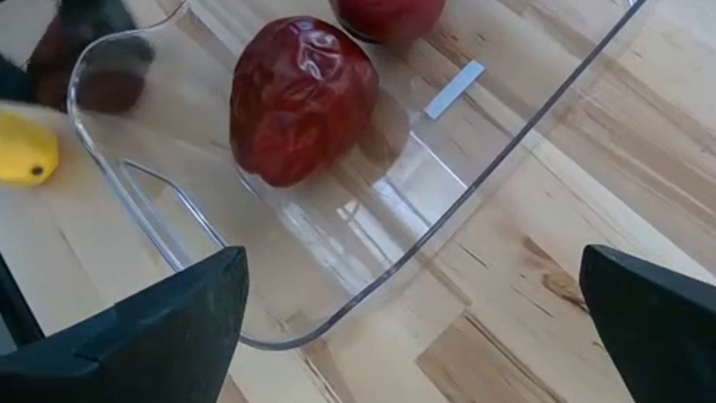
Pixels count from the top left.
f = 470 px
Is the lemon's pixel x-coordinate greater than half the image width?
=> no
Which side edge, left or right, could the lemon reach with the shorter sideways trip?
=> left
